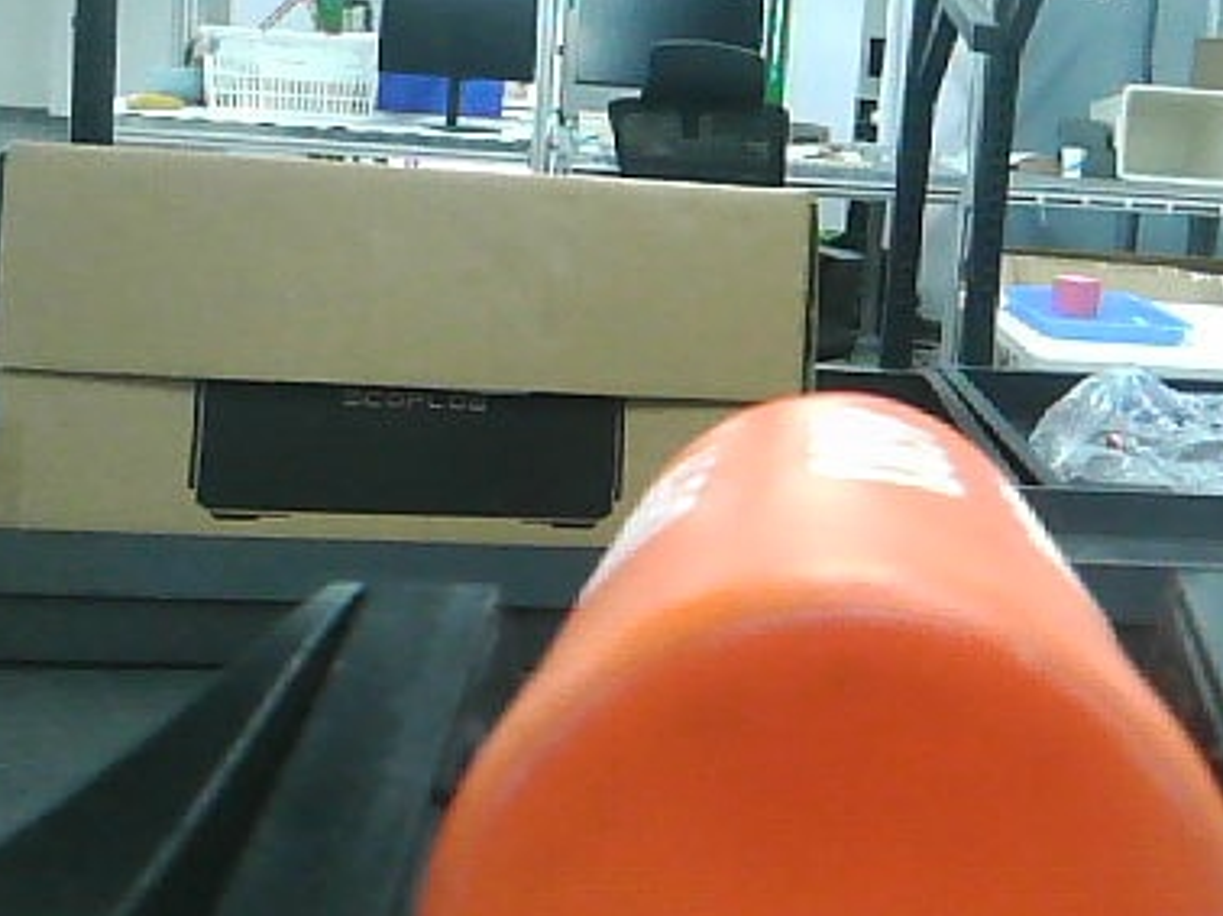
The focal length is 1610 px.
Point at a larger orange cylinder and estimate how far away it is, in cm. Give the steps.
Pixel: (846, 820)
Edges: (493, 733), (1182, 733)
Size in pixels = 1182 − 493 = 689 px
Actual size ≈ 3.6 cm
Depth = focal length × actual size / size in pixels = 1610 × 3.6 / 689 = 8.4 cm
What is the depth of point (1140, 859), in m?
0.081
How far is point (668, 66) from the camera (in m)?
3.142
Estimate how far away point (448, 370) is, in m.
0.924
